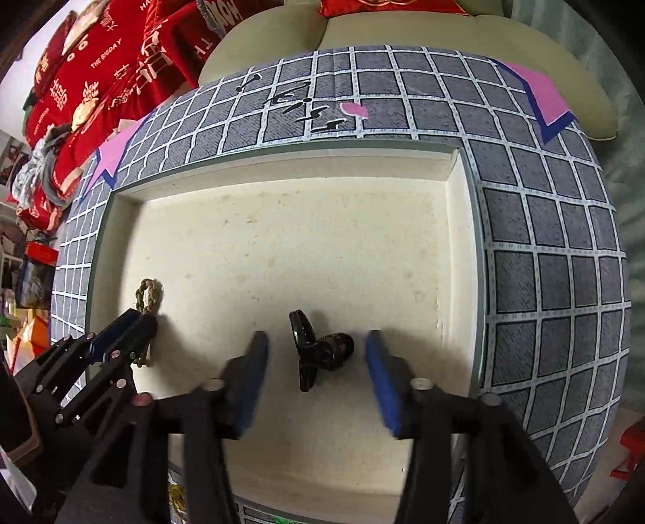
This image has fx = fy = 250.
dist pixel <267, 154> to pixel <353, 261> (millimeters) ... 81
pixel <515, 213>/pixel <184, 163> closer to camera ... pixel <515, 213>
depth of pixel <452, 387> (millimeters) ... 106
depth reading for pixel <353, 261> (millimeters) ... 136
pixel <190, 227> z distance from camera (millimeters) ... 170
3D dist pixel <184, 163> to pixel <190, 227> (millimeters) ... 77
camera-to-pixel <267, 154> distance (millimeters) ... 132
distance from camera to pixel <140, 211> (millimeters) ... 193
